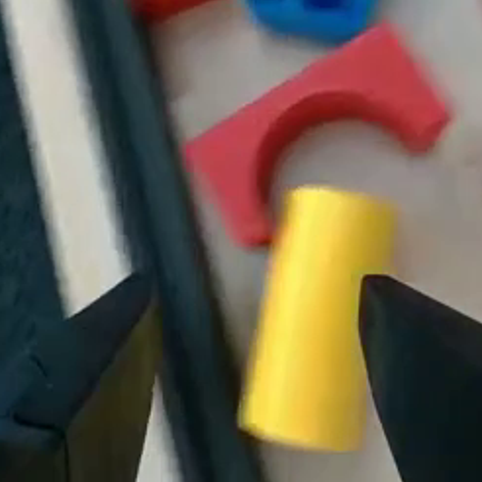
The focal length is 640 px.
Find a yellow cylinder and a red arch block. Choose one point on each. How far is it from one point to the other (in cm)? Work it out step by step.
Yellow cylinder: at (304, 398), depth: about 14.8 cm
Red arch block: at (365, 83), depth: about 15.4 cm
Offset across the image: about 7.6 cm
Depth offset = 15.4 - 14.8 = 0.6 cm
Straight-line distance = sqrt(offset across the image^2 + depth offset^2) = sqrt(7.6^2 + 0.6^2) = 7.6 cm
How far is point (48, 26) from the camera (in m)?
0.196
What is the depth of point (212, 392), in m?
0.164
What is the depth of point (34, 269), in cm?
48.7
